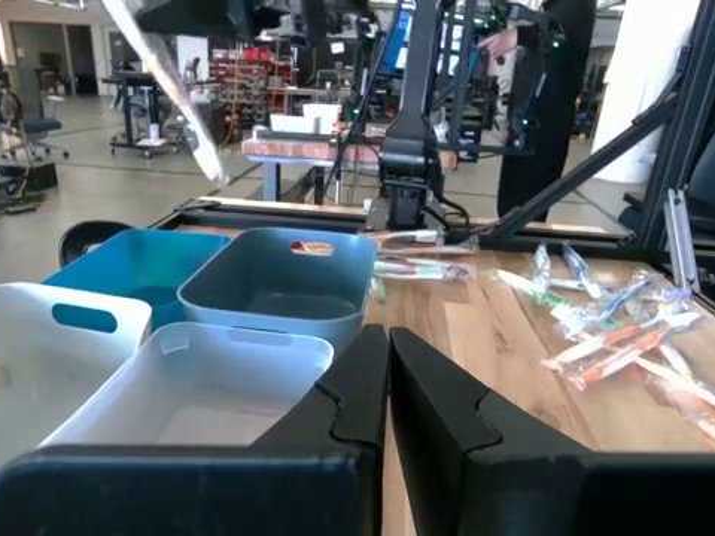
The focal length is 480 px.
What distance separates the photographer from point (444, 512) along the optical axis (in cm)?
6.7

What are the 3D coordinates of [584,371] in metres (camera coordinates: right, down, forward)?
(0.212, 0.097, 0.455)

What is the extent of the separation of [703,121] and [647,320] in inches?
13.71

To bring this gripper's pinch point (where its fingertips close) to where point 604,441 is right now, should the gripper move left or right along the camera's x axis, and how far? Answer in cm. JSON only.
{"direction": "right", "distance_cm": 18.1}

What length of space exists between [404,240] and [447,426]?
71.3 centimetres

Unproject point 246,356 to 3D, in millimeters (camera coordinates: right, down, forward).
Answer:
(-88, 70, 376)

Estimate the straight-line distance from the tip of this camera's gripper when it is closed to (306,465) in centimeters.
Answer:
7.6

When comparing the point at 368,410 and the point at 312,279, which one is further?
the point at 312,279

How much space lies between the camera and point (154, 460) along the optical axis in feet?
0.111

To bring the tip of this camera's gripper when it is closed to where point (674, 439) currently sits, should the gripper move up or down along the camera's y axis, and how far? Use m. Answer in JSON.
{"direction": "down", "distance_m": 0.114}

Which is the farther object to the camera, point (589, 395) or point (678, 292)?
point (678, 292)

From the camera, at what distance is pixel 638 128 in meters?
0.720

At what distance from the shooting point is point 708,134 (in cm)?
71.3

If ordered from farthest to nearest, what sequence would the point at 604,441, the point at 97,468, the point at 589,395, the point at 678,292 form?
1. the point at 678,292
2. the point at 589,395
3. the point at 604,441
4. the point at 97,468

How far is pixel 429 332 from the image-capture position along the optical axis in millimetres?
513

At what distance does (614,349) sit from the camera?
0.493m

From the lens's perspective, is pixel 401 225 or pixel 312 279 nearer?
pixel 312 279

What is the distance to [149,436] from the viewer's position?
1.131 feet

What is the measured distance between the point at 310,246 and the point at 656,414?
0.391m

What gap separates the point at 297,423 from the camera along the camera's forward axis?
6.4 cm

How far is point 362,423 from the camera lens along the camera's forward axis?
6.4cm

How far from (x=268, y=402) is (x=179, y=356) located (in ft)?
0.266

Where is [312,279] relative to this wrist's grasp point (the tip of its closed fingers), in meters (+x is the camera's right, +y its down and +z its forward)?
(-0.064, -0.006, 0.499)

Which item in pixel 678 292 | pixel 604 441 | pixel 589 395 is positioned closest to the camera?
pixel 604 441

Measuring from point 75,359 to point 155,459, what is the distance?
44.1cm

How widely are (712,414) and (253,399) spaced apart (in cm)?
38.6

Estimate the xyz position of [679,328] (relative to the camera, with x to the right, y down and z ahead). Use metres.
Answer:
(0.348, 0.065, 0.529)
